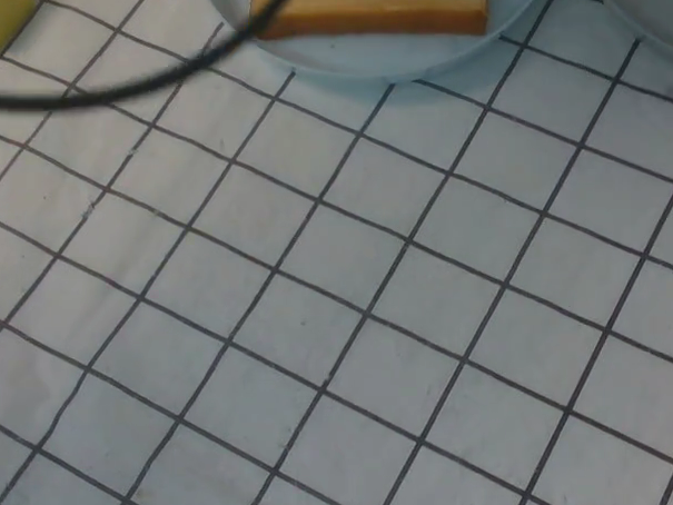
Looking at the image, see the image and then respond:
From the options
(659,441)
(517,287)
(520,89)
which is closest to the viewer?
(659,441)

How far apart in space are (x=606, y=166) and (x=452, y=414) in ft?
0.454

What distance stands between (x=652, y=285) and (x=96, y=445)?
24.8 centimetres

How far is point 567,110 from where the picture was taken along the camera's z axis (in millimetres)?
478

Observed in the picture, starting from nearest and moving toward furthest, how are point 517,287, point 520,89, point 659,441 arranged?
point 659,441
point 517,287
point 520,89

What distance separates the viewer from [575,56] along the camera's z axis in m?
0.491

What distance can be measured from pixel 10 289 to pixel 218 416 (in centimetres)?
12.1

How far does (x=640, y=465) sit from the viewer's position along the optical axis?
0.396 m

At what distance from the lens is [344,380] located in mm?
430

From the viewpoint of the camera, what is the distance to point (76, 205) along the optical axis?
1.608 ft

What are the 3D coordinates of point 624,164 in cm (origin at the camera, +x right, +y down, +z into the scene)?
(13.2, -4.0, 46.1)

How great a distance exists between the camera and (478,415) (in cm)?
41.5

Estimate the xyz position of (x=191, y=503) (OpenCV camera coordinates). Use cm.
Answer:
(-6.0, 10.4, 41.5)

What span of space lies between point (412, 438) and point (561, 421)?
0.062 metres

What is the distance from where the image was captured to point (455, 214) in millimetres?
460

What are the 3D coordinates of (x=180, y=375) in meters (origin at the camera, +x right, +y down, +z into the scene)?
(-0.068, 0.054, 0.442)

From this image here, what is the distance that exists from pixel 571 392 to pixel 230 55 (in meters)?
0.241

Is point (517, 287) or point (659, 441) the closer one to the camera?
point (659, 441)

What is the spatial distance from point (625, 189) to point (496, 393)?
11.4cm

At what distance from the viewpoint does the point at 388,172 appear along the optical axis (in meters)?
0.475

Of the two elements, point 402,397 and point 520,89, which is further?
point 520,89

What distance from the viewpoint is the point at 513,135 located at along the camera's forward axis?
47.5 centimetres

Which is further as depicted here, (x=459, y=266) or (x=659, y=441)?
(x=459, y=266)
